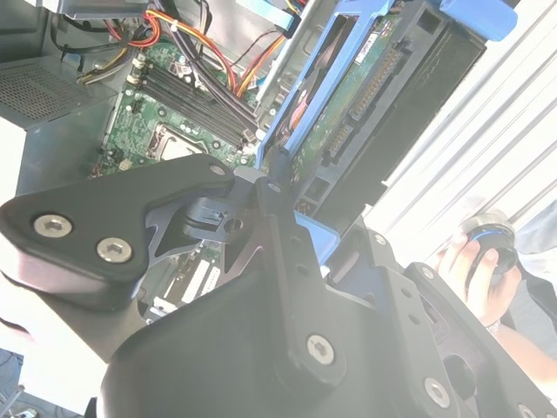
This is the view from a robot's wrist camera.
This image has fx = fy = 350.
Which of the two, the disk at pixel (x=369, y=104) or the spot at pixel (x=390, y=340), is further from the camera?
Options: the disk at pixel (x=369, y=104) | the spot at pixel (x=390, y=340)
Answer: the disk at pixel (x=369, y=104)
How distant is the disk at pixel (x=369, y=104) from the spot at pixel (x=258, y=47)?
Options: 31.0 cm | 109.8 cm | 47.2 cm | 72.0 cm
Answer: 31.0 cm
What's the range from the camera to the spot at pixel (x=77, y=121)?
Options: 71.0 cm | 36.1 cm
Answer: 36.1 cm
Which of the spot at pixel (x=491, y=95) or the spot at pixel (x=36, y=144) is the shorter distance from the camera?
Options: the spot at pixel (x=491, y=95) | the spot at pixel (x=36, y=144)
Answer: the spot at pixel (x=36, y=144)
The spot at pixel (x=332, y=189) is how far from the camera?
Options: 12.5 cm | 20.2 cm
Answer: 12.5 cm
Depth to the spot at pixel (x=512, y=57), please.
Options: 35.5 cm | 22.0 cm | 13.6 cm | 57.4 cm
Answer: 35.5 cm
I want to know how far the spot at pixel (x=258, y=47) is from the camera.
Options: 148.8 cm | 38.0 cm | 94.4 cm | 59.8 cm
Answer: 38.0 cm
